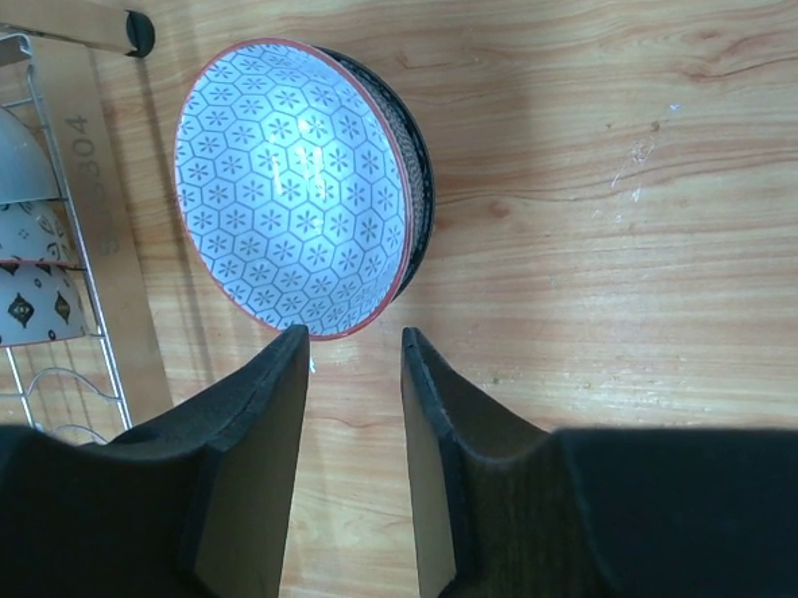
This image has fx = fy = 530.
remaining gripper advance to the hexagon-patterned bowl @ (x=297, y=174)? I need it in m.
0.116 meters

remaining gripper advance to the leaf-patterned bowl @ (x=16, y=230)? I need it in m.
0.082 meters

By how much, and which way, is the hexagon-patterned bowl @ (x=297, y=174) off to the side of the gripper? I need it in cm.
left 3.1 centimeters

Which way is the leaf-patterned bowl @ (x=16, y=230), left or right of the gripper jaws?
left

